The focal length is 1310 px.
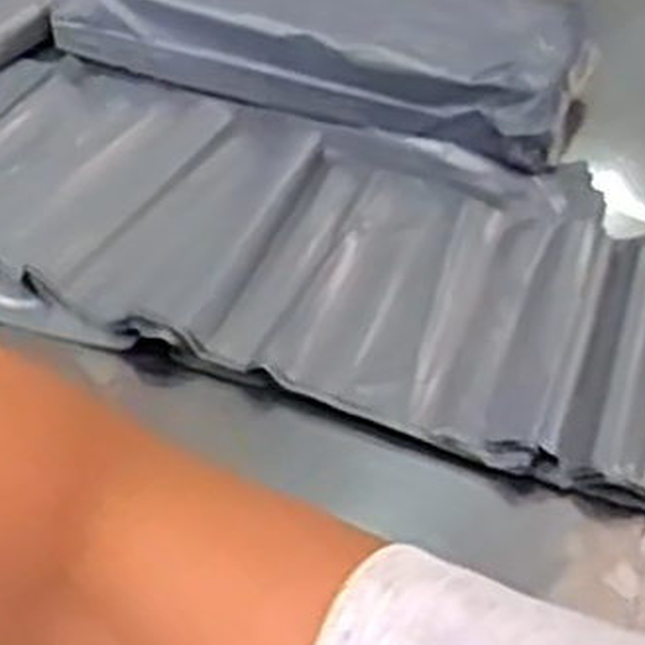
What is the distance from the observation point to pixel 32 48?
1.621 meters

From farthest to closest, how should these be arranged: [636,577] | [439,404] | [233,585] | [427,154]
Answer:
1. [427,154]
2. [439,404]
3. [636,577]
4. [233,585]

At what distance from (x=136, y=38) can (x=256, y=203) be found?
34.9 centimetres

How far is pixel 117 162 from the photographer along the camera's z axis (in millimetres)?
1403

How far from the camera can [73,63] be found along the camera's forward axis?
162.7 cm

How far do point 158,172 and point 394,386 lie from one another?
376 millimetres

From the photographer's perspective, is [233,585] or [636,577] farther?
[636,577]

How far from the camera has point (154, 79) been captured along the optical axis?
5.313ft

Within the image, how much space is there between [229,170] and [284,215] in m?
0.090

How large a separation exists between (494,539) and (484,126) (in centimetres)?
53.9

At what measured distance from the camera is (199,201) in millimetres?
1388

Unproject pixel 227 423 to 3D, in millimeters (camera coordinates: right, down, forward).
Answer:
(-90, 95, 1227)

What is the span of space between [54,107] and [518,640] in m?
1.264

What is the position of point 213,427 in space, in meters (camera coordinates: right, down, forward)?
(-0.102, 0.098, 1.224)

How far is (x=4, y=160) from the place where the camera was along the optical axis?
4.461ft

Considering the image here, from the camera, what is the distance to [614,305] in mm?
1307

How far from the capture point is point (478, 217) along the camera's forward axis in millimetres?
1406

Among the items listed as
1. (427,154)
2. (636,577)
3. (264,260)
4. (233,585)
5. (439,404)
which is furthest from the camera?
(427,154)

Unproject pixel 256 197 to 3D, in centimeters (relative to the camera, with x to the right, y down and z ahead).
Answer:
(-7.1, -13.4, 140.2)

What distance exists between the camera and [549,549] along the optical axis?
1143 mm

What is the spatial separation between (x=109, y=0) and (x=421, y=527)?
0.791 m

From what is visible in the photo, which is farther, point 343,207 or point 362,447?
point 343,207

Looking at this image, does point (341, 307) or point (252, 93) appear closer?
point (341, 307)
